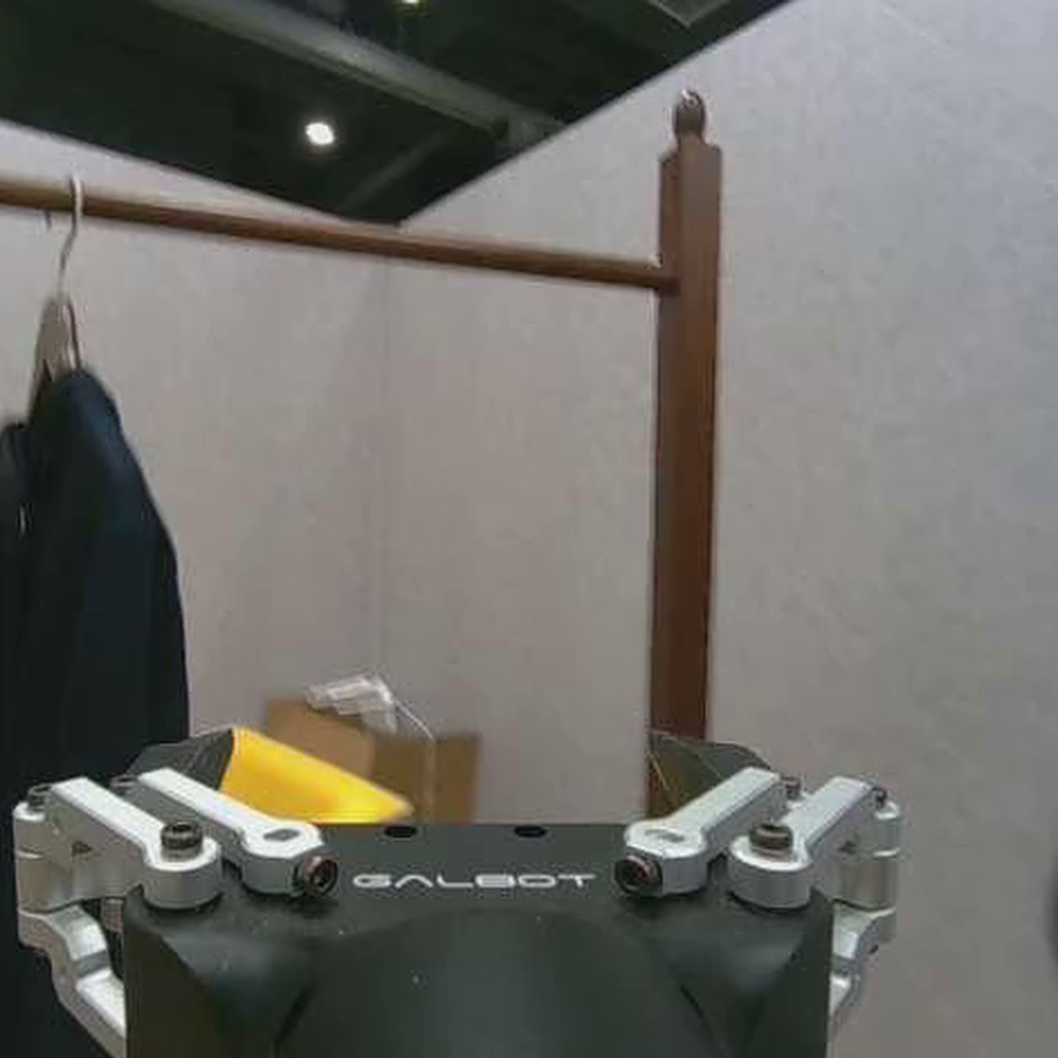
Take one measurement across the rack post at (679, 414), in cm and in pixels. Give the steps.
True span ≈ 4.4 cm
Endpoints: (658, 414), (714, 415)
Apparent span = √((714 - 658)² + (415 - 414)²) = 56 px
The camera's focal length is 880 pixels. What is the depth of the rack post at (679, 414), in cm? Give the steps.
Distance from the camera = focal length · true span / apparent span = 880 · 4.4 / 56 = 69.1 cm
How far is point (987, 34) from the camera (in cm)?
122.4
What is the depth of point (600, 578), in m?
1.81
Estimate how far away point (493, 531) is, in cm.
211.8
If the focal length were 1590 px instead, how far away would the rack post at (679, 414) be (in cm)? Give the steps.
Distance from the camera = focal length · true span / apparent span = 1590 · 4.4 / 56 = 124.9 cm
